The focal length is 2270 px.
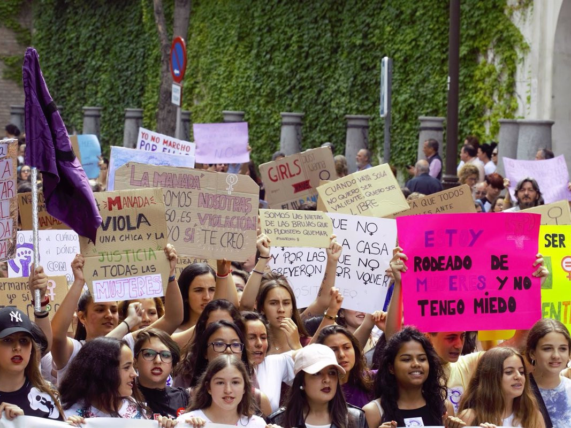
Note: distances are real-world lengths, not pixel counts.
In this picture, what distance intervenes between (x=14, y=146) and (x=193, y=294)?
148 cm

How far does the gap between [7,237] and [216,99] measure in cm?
4203

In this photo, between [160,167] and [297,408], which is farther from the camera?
[160,167]

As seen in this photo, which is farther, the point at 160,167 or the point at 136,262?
the point at 160,167

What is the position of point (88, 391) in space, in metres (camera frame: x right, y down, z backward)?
(-0.93, 0.84, -10.66)

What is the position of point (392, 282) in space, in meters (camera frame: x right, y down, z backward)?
(0.72, 0.46, -15.30)

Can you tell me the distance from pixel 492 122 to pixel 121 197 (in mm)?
23218

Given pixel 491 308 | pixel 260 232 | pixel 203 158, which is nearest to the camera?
pixel 491 308

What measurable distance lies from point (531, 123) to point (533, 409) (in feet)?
67.1

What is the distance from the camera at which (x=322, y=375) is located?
1087 centimetres

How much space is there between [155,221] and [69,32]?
57232 millimetres

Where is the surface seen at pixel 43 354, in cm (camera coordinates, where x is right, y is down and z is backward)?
(-120, 69, -1119)

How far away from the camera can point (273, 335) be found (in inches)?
528

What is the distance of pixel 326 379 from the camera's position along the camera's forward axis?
35.7ft

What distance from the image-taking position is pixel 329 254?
14.6 m

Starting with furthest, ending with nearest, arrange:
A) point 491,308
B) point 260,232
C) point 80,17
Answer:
point 80,17, point 260,232, point 491,308

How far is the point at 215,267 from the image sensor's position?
1633cm

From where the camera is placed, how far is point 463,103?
123 feet

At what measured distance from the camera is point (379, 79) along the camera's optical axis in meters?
42.8

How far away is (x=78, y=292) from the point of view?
39.7 feet

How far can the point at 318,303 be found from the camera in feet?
46.8

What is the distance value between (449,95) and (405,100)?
11966 mm

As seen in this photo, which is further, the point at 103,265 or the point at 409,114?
the point at 409,114
